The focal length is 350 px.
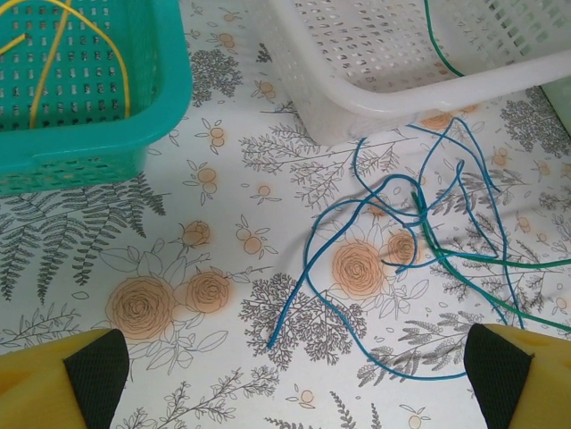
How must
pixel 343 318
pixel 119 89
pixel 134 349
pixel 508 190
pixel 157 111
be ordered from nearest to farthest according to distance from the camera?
1. pixel 157 111
2. pixel 134 349
3. pixel 343 318
4. pixel 119 89
5. pixel 508 190

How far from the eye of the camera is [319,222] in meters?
0.257

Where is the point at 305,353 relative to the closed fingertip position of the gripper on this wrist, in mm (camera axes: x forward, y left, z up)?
(129, -9, -55)

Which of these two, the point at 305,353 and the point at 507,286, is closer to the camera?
the point at 305,353

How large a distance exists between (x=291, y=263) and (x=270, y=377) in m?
0.074

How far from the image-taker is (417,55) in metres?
0.332

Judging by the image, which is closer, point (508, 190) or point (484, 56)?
point (508, 190)

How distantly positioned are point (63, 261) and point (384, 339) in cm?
21.4

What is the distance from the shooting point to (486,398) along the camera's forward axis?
0.086m

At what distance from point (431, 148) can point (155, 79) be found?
23.3 cm

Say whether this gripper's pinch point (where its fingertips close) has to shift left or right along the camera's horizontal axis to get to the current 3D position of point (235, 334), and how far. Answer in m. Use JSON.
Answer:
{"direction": "left", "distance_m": 0.035}

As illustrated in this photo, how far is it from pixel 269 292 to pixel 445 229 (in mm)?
151

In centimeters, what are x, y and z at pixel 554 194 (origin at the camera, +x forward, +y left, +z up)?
(31.4, -24.3, 1.9)

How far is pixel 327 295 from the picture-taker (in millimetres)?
240

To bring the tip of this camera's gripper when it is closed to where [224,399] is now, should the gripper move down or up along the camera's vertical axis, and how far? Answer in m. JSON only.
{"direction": "down", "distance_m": 0.075}

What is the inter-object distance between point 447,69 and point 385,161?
129 mm

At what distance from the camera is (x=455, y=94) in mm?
182

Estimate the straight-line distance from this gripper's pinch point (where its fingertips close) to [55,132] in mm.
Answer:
118

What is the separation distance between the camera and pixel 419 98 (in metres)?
0.177

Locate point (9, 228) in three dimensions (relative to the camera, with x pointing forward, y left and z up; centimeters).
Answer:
(21.3, 17.3, -0.8)

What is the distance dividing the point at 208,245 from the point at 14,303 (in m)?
0.115

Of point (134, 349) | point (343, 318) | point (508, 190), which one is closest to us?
point (134, 349)

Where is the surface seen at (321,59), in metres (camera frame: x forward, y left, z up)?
(0.171, -0.016, 0.077)

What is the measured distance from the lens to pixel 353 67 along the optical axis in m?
0.311

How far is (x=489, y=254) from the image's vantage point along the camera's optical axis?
278 mm

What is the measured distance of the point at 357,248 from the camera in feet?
0.840

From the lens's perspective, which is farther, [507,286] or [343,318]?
[507,286]
